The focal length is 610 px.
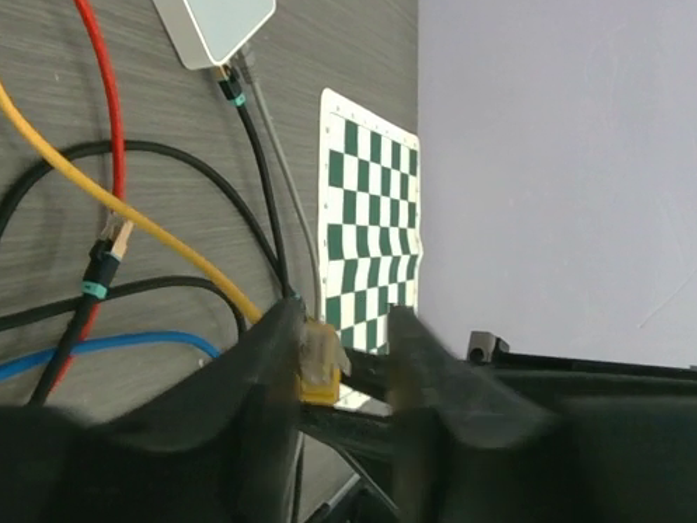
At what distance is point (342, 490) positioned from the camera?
2.175 ft

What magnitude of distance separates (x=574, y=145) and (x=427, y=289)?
299mm

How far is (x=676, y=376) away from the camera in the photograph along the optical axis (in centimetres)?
18.1

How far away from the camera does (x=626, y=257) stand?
32.65 inches

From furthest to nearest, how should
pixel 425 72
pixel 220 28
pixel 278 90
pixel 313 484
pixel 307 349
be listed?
pixel 425 72
pixel 313 484
pixel 278 90
pixel 220 28
pixel 307 349

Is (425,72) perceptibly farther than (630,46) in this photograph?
Yes

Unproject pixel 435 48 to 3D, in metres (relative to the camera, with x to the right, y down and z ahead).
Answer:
(0.130, -0.318, 0.890)

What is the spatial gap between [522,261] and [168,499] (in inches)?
34.33

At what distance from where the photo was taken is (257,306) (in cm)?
49.3

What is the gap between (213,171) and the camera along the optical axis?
1.387 feet

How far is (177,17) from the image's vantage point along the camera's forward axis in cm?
36.7

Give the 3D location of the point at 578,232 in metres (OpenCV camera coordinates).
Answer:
(0.324, -0.042, 0.848)

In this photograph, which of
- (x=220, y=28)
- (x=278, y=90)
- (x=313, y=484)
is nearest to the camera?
(x=220, y=28)

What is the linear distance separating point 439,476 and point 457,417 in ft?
0.05

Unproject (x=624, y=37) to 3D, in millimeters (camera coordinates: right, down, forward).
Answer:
(372, -302, 797)

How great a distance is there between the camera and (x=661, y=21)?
2.555 ft

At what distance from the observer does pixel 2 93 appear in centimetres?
26.5

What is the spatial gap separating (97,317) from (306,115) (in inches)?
11.58

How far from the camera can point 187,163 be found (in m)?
0.40

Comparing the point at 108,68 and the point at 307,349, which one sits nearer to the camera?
the point at 307,349

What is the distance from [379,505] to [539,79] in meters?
0.60

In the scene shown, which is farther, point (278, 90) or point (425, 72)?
point (425, 72)

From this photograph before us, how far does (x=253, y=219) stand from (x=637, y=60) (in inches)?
24.11
